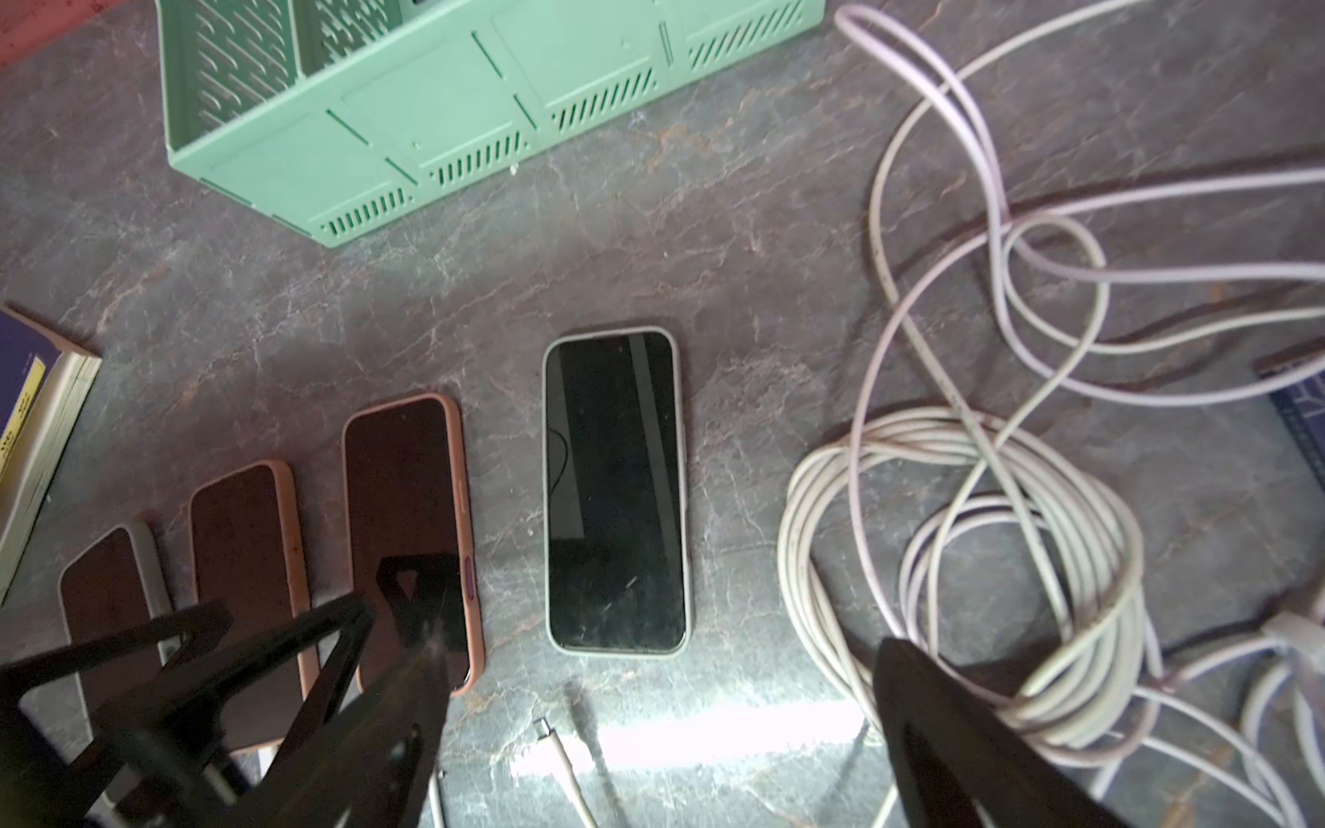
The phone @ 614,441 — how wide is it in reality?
approximately 0.076 m

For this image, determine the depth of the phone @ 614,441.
approximately 0.240 m

